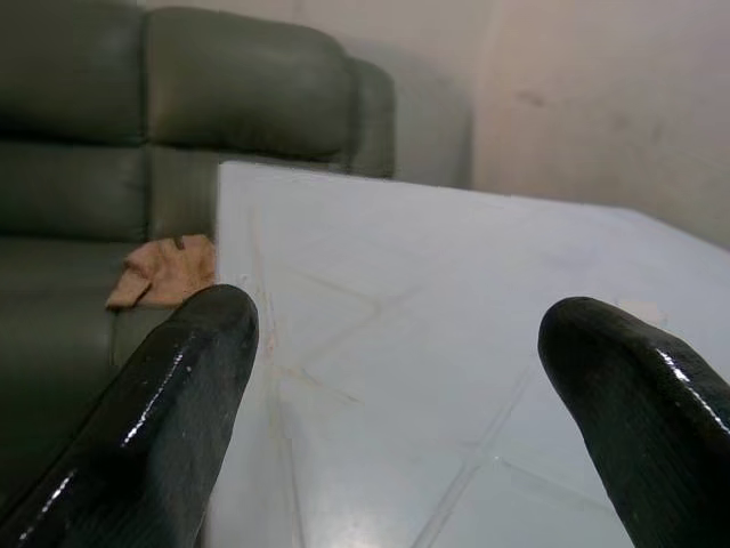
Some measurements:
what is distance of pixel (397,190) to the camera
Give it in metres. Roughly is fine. Around 0.74 m.
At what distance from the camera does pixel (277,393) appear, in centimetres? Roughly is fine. Pixel (277,393) sits about 24 cm away.
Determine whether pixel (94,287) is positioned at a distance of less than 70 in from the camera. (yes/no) yes
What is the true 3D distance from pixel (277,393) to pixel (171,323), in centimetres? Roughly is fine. They're about 17 cm apart.
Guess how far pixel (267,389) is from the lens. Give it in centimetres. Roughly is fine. About 24 cm from the camera.
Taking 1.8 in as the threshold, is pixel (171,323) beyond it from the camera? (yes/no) yes
